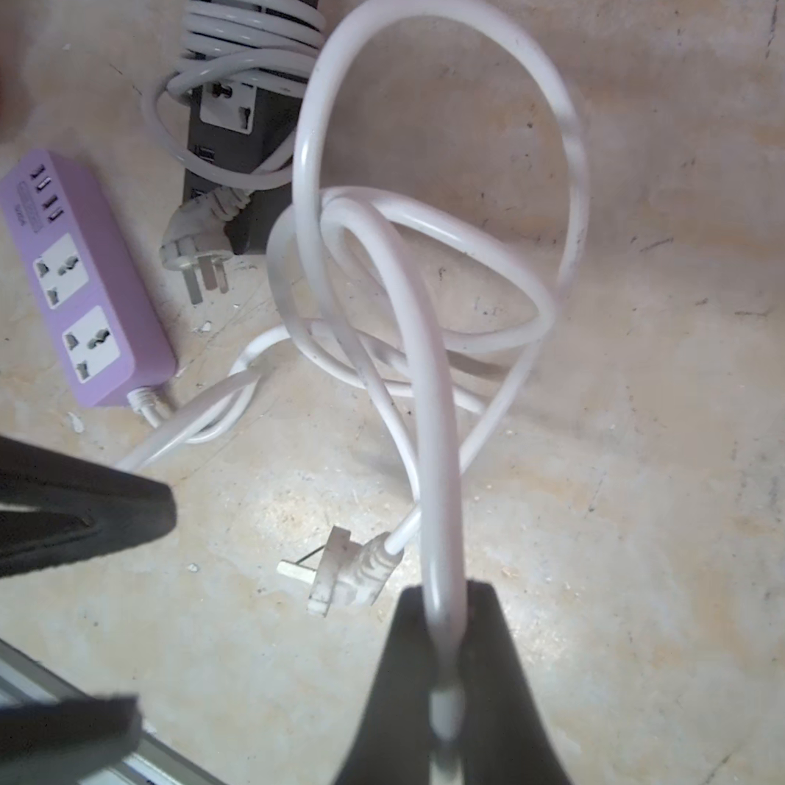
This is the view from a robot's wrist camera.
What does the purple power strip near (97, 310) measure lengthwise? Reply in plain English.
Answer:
Physically, the purple power strip near (97, 310) is about 16.6 centimetres in length.
